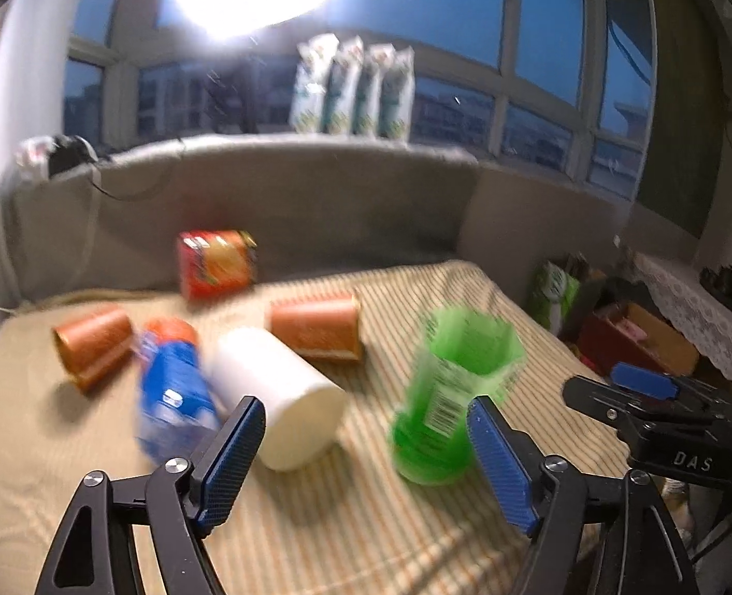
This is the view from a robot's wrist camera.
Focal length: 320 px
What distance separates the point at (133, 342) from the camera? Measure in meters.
0.267

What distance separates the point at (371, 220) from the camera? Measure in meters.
0.499

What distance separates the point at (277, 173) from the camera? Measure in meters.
0.413

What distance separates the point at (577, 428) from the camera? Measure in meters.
0.241

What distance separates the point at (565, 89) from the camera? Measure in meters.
1.238

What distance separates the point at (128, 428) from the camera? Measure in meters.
0.199

